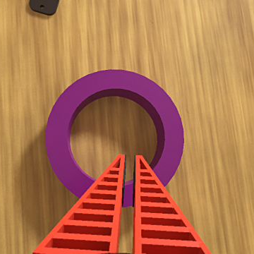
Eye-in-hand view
Prompt: Is the separation between pixel (x=156, y=134) and the camera under 10cm? Write 1 for yes and 0 for no.
Response: 0

Prompt: Which one is farther, camera-wise: pixel (x=243, y=0) or pixel (x=0, y=43)?
Response: Pixel (x=243, y=0).

Prompt: Guess how far pixel (x=205, y=142) is from the lens.
Response: About 22.5cm.

Prompt: In this picture, how far from the camera is pixel (x=67, y=159)?
Response: About 18.3cm.

Prompt: How far back from the lens is pixel (x=10, y=13)?
Response: About 21.7cm.

